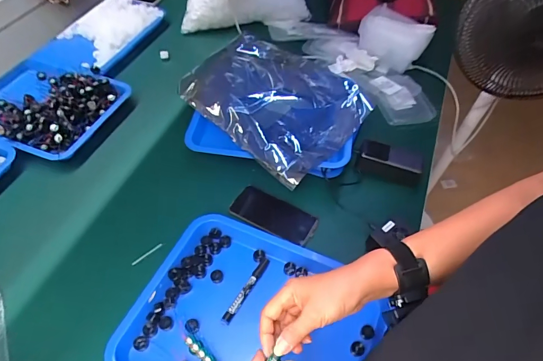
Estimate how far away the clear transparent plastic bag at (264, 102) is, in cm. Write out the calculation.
Edges: (215, 52), (334, 153)
Actual size across the view ≈ 31.5 cm
Size in pixels = sqrt((334 - 215)^2 + (153 - 52)^2) = 156 px
Focal length ≈ 360 px
Distance from the camera = focal length * actual size / size in pixels = 360 * 31.5 / 156 = 72.7 cm
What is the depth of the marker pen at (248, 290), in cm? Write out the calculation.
Edges: (268, 258), (224, 322)
Actual size across the view ≈ 12.8 cm
Size in pixels = sqrt((268 - 224)^2 + (322 - 258)^2) = 78 px
Distance from the camera = focal length * actual size / size in pixels = 360 * 12.8 / 78 = 59.1 cm
